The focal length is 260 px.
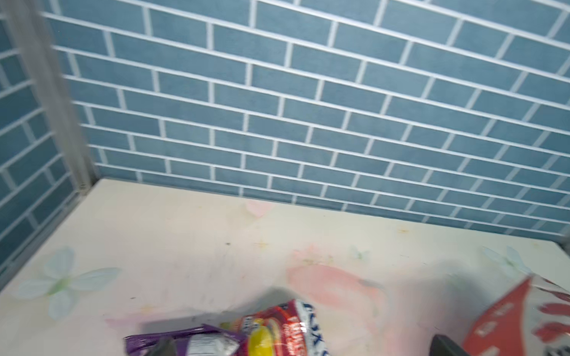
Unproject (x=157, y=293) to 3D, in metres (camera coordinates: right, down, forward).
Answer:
(-0.185, 0.160, 0.378)

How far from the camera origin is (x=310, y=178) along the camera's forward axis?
57.1 cm

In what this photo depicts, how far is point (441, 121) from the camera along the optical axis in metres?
0.486

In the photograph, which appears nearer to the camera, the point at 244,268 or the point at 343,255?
the point at 244,268

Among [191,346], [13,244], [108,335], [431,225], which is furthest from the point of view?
[431,225]

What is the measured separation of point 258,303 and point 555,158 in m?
0.679

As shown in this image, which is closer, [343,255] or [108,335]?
[108,335]

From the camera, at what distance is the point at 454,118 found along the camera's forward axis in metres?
0.481

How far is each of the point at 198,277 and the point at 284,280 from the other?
0.453 ft

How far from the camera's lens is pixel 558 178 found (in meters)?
0.548

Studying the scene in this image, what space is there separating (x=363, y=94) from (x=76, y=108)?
51.7 cm

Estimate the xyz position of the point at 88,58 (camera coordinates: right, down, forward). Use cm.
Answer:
(-31.4, -17.9, 45.3)

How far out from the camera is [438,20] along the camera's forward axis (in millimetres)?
401

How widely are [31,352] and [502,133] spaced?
2.653 feet

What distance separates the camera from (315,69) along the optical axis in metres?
0.447

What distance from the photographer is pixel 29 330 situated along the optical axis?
32.3cm

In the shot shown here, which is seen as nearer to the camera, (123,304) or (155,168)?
(123,304)

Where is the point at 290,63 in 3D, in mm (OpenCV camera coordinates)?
(10, -177, 444)

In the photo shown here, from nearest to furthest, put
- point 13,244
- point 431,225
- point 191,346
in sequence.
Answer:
point 191,346, point 13,244, point 431,225

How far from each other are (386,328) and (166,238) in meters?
0.394

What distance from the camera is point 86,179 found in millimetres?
550

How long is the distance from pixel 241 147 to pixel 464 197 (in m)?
0.533

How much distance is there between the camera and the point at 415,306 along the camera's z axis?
16.59 inches
